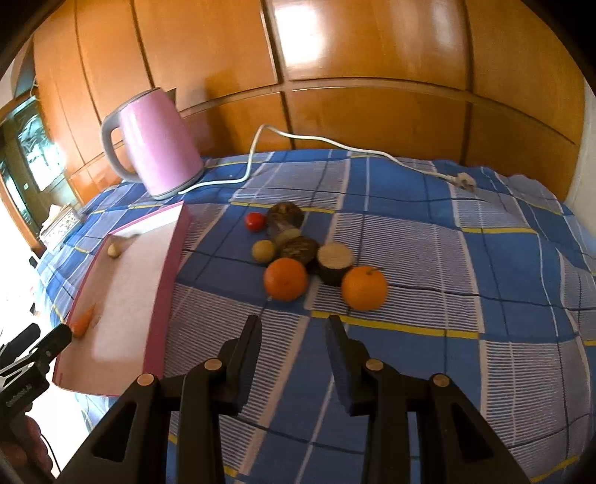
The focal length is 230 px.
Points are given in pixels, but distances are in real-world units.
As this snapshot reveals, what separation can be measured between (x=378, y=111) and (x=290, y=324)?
16.70 inches

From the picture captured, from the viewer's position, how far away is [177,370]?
0.172m

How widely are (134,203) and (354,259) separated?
0.553 meters

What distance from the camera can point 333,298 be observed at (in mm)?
211

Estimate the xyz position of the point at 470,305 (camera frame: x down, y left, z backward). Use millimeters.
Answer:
(45, -174, -173)

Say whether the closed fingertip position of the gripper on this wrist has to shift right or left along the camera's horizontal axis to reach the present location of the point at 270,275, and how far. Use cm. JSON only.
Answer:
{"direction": "left", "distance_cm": 2.1}

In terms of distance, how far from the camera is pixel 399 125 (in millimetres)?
367

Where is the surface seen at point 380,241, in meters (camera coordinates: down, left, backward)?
(-0.021, -0.101, -0.252)

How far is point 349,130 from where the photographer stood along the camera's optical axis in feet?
1.356

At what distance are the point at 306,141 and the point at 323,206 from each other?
0.239 meters

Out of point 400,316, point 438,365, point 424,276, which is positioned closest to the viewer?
point 438,365

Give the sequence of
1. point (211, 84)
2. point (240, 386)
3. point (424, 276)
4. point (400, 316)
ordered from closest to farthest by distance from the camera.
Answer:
point (240, 386), point (400, 316), point (424, 276), point (211, 84)

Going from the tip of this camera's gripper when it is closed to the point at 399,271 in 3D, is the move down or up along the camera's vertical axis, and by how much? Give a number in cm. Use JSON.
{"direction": "up", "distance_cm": 2.4}

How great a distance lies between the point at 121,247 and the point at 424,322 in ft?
1.521

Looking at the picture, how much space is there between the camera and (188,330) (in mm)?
203

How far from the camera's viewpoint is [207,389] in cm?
6.1

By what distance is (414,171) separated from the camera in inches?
12.06

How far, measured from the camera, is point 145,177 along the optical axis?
0.396m

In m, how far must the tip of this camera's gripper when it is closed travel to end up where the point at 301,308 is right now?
0.080

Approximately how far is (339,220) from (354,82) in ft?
0.994

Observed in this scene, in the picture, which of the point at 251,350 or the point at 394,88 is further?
the point at 394,88

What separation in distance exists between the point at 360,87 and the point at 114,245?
1.760ft

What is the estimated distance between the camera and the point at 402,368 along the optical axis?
0.498 ft

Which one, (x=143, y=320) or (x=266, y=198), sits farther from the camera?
(x=266, y=198)

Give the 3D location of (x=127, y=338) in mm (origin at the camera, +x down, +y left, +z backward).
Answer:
(89, 188, -198)

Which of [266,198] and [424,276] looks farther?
[266,198]

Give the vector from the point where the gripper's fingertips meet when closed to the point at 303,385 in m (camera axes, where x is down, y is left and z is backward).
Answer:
(0.059, -0.007, -0.027)
